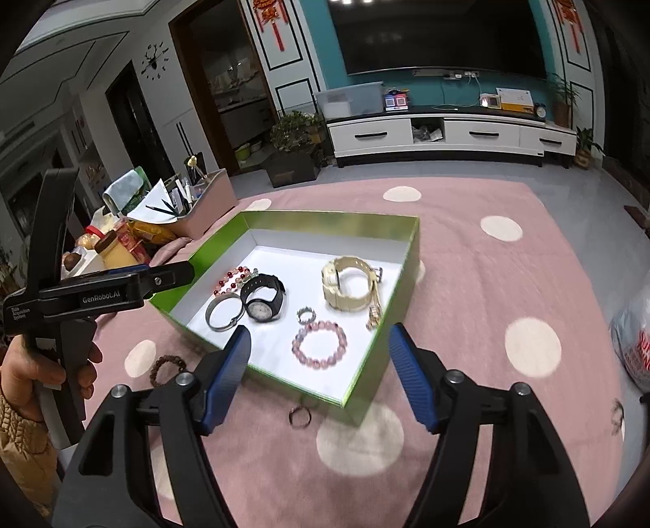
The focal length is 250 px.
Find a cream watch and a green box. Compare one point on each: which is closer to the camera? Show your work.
Cream watch: at (335, 297), depth ≈ 26.3 cm
Green box: at (294, 244), depth ≈ 37.5 cm
Comparison: 26.3 < 37.5
Closer: cream watch
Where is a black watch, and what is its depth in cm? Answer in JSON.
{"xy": [263, 310], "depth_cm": 27.9}
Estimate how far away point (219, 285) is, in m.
0.362
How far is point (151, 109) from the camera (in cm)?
209.5
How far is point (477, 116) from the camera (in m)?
1.227
